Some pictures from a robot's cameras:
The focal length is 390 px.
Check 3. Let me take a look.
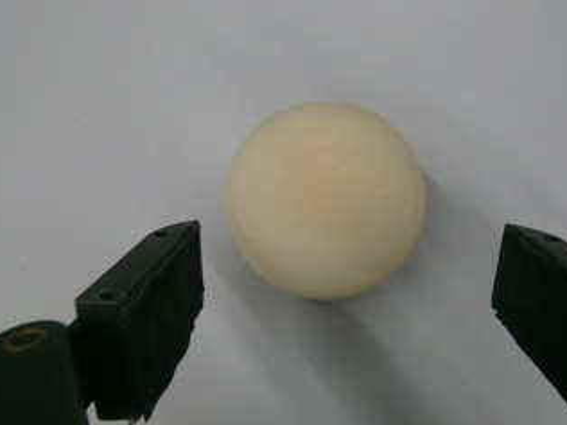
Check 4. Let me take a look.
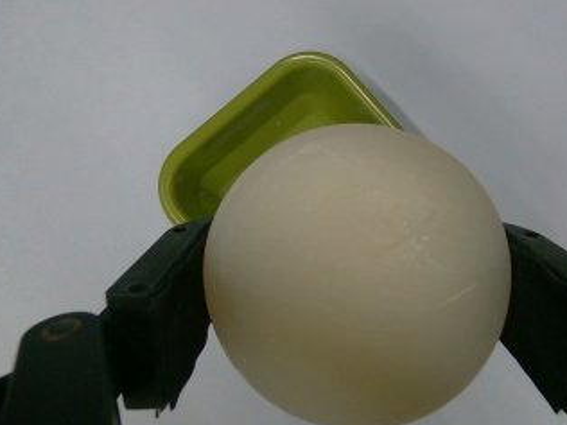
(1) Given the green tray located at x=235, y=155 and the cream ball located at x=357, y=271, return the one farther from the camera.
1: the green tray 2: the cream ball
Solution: 1
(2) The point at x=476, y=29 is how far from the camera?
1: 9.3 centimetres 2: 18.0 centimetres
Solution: 2
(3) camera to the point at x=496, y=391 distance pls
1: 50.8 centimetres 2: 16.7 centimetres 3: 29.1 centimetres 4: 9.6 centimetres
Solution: 2
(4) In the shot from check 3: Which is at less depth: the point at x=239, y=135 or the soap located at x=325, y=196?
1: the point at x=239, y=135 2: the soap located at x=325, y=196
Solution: 2
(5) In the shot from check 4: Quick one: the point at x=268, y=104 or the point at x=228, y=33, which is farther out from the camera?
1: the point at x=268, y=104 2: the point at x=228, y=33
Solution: 2
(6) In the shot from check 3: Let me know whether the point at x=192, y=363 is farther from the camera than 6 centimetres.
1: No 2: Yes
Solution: 2
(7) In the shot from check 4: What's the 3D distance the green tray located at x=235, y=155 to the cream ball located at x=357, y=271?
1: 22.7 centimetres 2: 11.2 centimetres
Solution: 2
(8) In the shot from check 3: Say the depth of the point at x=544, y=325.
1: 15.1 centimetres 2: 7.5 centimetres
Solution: 2
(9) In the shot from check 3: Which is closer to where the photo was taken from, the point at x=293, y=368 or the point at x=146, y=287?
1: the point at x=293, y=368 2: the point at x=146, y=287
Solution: 2
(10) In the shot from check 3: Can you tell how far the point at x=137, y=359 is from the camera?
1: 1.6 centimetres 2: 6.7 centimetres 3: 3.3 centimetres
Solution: 2
